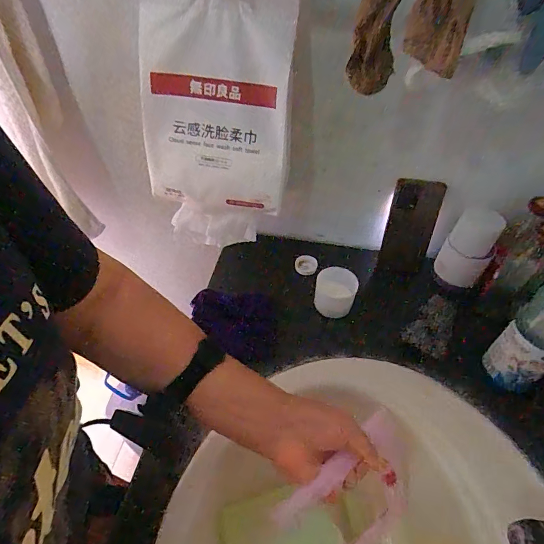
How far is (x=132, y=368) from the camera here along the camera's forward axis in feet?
1.093

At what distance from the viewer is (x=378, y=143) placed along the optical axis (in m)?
0.540

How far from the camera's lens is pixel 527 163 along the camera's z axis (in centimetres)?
54.1

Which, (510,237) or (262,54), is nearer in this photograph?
(262,54)

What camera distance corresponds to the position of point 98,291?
1.059 feet

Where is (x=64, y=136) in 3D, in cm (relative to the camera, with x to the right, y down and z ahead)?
(-36.2, -23.7, 64.3)

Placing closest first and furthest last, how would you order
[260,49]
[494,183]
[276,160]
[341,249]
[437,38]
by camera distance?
1. [437,38]
2. [260,49]
3. [276,160]
4. [494,183]
5. [341,249]

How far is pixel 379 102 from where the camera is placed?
0.452 meters

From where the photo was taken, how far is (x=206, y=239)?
2.014ft

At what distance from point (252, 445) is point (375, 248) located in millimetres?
464

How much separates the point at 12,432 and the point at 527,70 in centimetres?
55.5

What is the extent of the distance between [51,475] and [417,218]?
2.021ft

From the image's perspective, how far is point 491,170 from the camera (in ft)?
1.828

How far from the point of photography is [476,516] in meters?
0.435

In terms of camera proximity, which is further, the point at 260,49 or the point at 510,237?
the point at 510,237

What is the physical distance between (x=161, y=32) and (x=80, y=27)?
0.126 m

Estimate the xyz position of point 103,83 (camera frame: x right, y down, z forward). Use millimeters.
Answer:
(-250, -280, 548)

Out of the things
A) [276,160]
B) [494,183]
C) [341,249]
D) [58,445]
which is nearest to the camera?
[58,445]

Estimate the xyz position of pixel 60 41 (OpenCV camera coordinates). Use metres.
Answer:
(-0.308, -0.337, 0.538)

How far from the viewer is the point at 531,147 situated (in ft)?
1.711

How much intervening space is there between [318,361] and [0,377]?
41.5 cm

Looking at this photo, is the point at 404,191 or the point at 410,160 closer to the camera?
the point at 410,160

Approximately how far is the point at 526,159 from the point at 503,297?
0.669 ft
